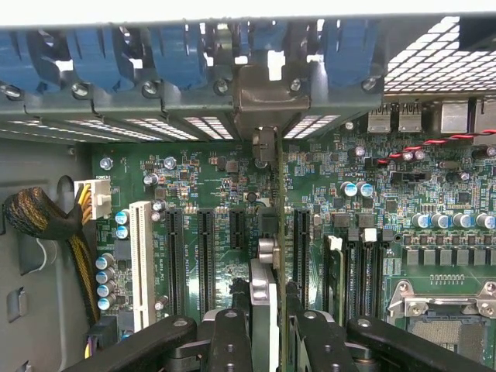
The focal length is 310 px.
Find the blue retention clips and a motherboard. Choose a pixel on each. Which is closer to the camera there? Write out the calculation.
Blue retention clips: at (177, 50), depth ≈ 7.2 cm
Motherboard: at (387, 201), depth ≈ 19.6 cm
Depths: 7.2 < 19.6
Answer: blue retention clips
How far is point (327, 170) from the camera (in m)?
0.20
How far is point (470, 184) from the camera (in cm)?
19.4
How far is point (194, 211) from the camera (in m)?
0.20
